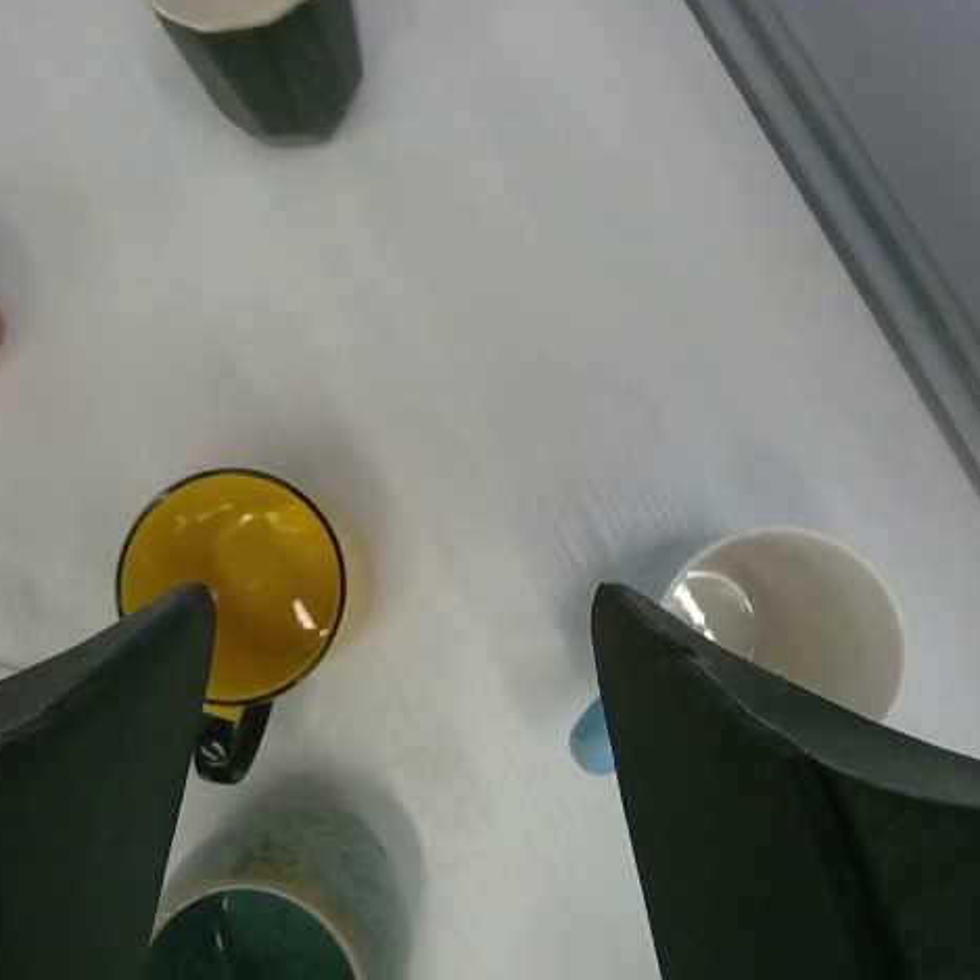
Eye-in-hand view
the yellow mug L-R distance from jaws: left 8.1 centimetres
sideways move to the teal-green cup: left 4.2 centimetres
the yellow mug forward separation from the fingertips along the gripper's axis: 14.9 centimetres
